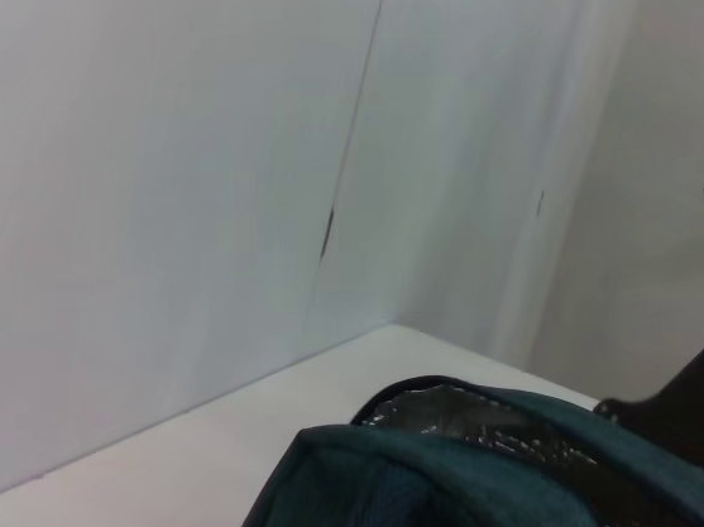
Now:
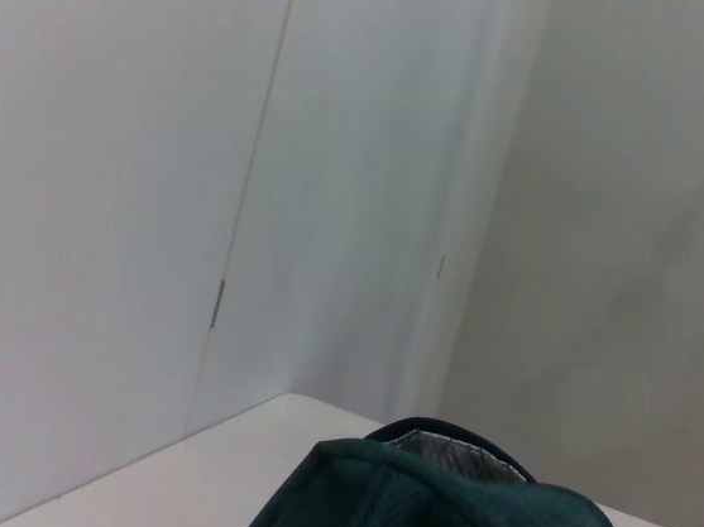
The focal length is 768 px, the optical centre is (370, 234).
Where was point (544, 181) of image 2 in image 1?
[651, 114]
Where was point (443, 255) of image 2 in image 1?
[542, 191]
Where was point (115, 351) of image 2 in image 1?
[236, 277]
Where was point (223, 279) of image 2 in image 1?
[332, 210]
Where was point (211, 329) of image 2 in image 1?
[321, 258]
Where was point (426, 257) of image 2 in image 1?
[526, 192]
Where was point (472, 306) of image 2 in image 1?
[570, 244]
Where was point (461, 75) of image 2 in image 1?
[569, 1]
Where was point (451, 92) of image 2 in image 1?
[558, 20]
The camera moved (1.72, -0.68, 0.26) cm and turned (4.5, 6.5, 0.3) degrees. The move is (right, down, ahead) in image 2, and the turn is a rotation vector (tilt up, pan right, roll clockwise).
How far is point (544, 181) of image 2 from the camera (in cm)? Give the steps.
Match in image 1: (651, 114)
Lens distortion: small
With the camera's turn undone = (651, 114) rotated by (-4.5, -6.5, -0.3) degrees = (553, 177)
Parallax in x = 553 − 544 = 9 px, too small to triangulate
Depth ≈ 160.6 cm
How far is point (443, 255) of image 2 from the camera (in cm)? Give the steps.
Match in image 1: (542, 191)
Lens distortion: small
With the camera's turn undone = (542, 191) rotated by (-4.5, -6.5, -0.3) degrees = (452, 251)
Parallax in x = 452 − 443 = 9 px, too small to triangulate
Depth ≈ 131.3 cm
